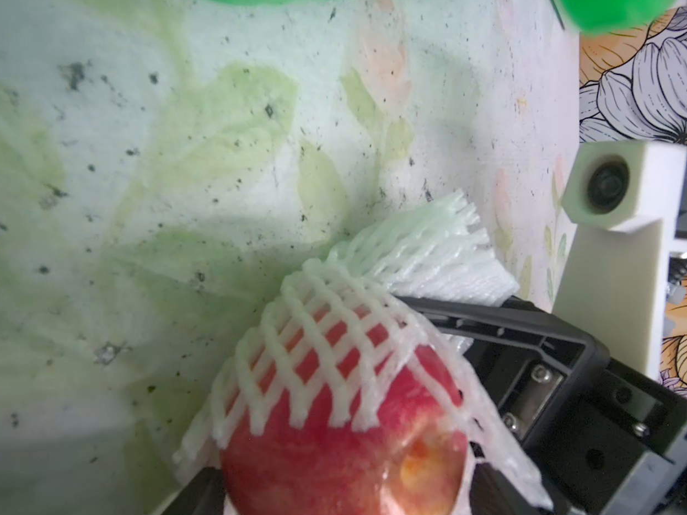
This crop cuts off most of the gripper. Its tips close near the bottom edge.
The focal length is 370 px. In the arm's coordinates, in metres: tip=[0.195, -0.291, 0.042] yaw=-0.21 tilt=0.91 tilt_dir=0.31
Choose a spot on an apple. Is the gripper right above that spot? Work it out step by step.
Apple: at (326, 508)
Going straight down, the gripper lands at: (353, 487)
Error right in the image: about -0.017 m
Error up in the image: about 0.008 m, ignoring height (the point only appears below the landing spot because of the viewpoint)
Image right, in the arm's axes = (cos(yaw), sin(yaw)) = (cos(-0.21), sin(-0.21)) = (0.978, -0.208)
Image up, in the arm's axes = (-sin(yaw), cos(yaw)) = (0.208, 0.978)
Move = error right * image right + error up * image up = -0.017 * (0.978, -0.208) + 0.008 * (0.208, 0.978) = (-0.015, 0.011) m
Goal = tip + move = (0.195, -0.291) + (-0.015, 0.011) = (0.180, -0.280) m
Distance to move = sqrt((-0.015)^2 + 0.011^2) = 0.019 m
Lined up (within 0.02 m)? 0.019 < 0.02, so yes
